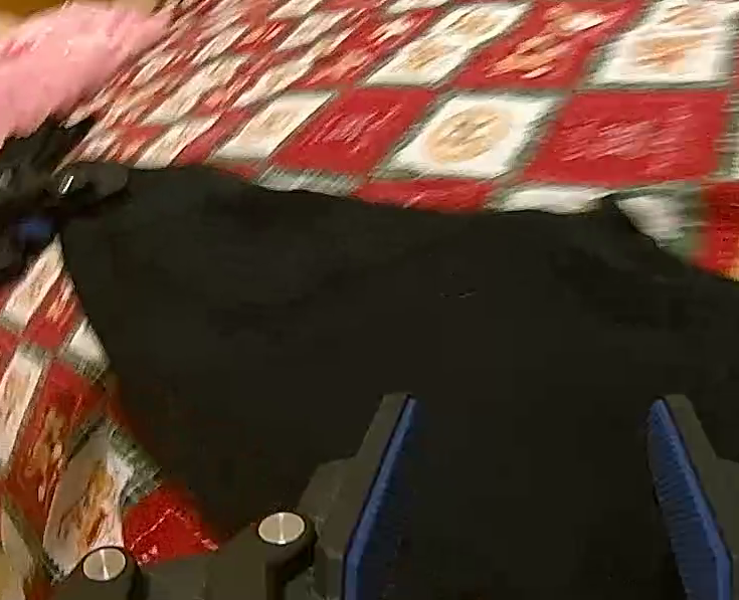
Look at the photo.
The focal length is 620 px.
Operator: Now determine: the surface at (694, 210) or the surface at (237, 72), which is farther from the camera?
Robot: The surface at (237, 72) is farther.
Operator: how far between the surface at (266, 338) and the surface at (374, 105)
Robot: Straight line: 23cm.
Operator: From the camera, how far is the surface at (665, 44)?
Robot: Somewhere near 33cm.
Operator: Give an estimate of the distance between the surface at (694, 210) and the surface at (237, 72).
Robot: That's roughly 58cm.
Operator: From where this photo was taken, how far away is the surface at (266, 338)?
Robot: Looks like 26cm.
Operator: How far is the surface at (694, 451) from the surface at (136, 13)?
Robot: I'd say 130cm.
